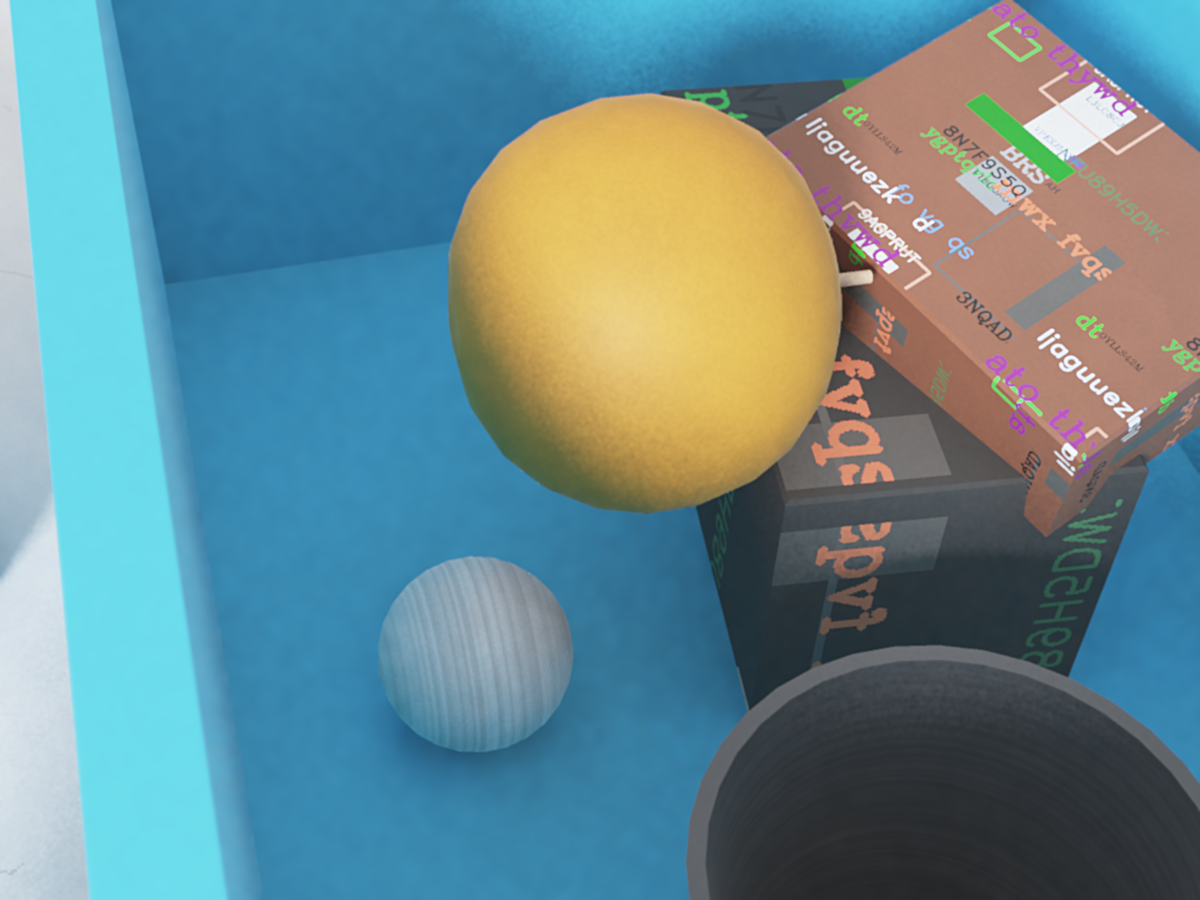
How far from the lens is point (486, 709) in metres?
0.35

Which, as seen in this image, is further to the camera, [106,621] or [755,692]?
[755,692]

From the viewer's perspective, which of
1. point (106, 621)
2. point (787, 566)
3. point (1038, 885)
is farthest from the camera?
point (787, 566)

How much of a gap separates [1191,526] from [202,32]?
26.0 cm

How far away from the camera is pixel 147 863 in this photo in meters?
0.17

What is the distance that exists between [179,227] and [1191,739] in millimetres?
272

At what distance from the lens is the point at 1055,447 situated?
0.32 meters

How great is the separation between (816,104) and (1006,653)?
0.13 m

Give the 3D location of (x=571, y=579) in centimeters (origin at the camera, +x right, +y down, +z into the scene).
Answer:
(-0.6, 2.9, 40.6)

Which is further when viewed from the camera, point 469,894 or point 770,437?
point 469,894

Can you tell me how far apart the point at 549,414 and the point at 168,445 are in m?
0.08

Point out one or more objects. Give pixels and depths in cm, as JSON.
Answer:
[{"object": "ball", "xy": [475, 654], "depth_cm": 34.7}]

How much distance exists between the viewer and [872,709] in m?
0.30

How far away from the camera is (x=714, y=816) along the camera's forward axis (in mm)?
281

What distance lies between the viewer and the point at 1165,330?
333mm

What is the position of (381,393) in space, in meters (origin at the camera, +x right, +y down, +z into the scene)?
(-0.054, -0.014, 0.444)

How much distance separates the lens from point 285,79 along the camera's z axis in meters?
0.43

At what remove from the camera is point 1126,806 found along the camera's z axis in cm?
29.7
